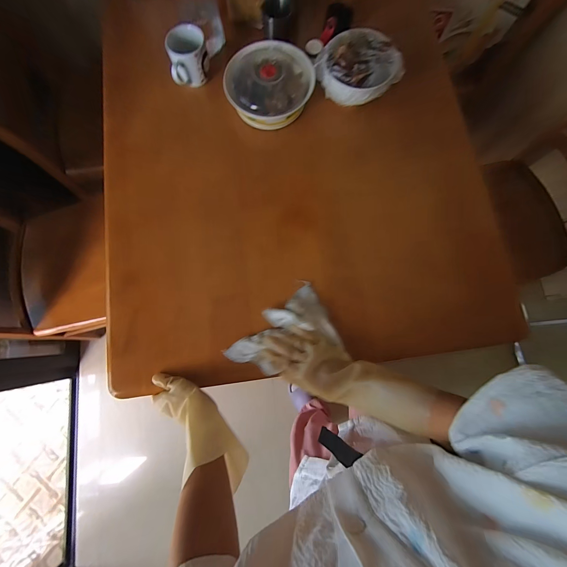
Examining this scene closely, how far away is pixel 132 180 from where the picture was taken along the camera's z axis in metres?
0.57

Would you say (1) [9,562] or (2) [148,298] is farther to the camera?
(1) [9,562]

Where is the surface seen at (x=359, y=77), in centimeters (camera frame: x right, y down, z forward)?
(15.2, -41.2, 53.6)

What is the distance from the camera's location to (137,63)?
640 mm

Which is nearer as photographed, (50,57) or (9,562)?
(50,57)

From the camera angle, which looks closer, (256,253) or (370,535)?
(370,535)

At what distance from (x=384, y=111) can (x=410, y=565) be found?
733 millimetres

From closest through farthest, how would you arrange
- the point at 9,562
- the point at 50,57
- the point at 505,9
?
the point at 505,9 → the point at 50,57 → the point at 9,562

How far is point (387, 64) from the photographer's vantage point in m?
0.54

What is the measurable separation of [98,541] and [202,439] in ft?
4.40

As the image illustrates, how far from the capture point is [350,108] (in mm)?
601

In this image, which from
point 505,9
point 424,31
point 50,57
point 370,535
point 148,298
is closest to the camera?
point 370,535

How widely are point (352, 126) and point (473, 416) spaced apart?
59.1 cm

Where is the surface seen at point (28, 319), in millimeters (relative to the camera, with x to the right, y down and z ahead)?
(-851, 120, 897)

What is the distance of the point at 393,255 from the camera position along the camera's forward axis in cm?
55.7

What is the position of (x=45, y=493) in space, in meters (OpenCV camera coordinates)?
(-1.166, 1.030, 1.317)

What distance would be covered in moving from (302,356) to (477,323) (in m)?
0.35

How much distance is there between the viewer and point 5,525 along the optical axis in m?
1.29

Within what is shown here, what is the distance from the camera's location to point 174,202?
57.0 cm

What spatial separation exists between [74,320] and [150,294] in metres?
0.68

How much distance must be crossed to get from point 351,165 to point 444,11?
732 mm

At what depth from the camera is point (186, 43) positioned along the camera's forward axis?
0.57m

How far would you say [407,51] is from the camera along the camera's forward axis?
2.086 feet
